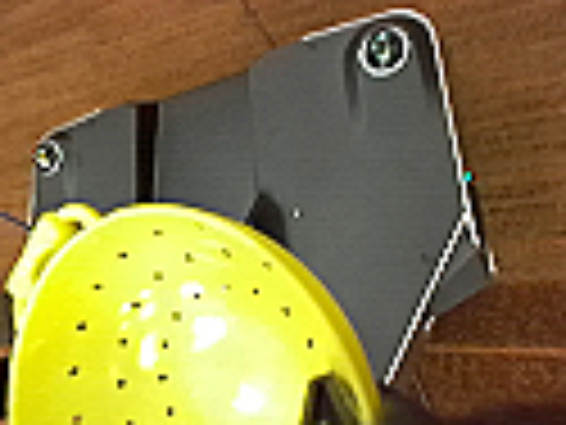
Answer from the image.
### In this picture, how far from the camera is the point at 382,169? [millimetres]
435 millimetres or so.

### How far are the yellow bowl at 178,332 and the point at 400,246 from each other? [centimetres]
The distance is about 30.2 centimetres.

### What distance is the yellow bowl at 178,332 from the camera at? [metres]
It's roughly 0.156 metres from the lens.

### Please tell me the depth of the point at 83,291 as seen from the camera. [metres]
Roughly 0.148 metres.

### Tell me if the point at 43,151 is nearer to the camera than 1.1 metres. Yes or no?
yes

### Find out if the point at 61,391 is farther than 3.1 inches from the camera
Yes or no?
yes

